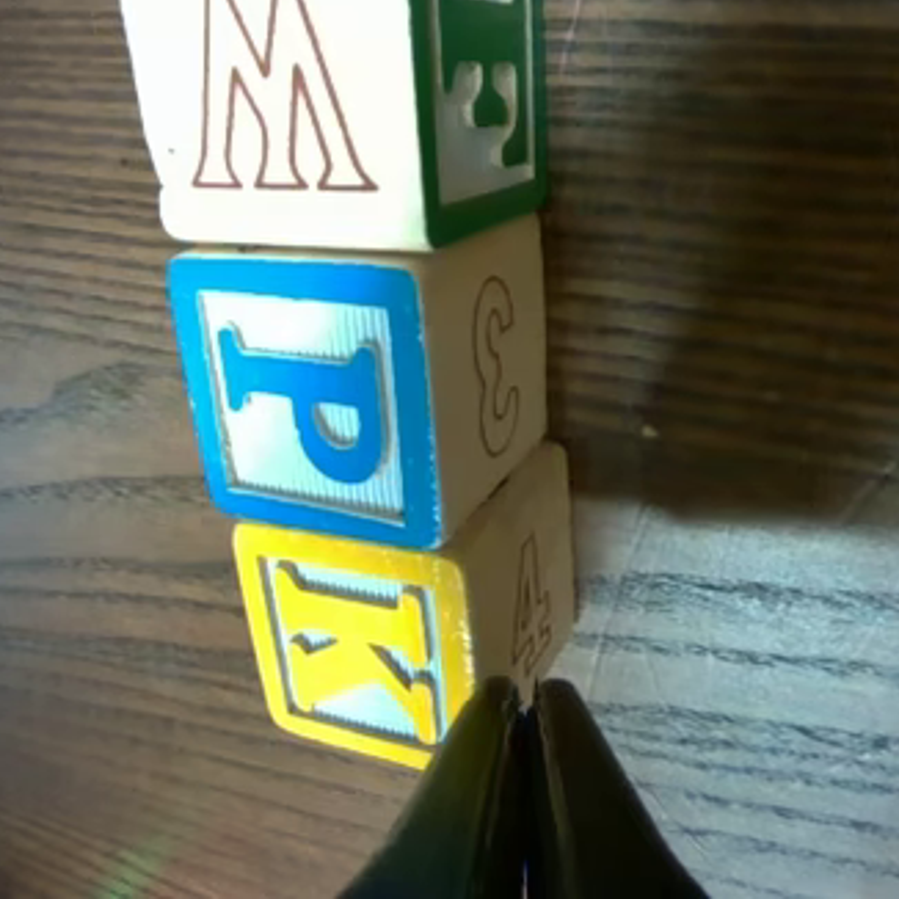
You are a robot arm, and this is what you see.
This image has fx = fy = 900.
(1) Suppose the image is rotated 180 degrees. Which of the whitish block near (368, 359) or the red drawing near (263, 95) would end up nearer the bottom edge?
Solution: The red drawing
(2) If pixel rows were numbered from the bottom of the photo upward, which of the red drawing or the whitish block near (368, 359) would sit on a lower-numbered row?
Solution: The whitish block
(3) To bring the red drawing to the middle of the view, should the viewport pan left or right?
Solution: Left
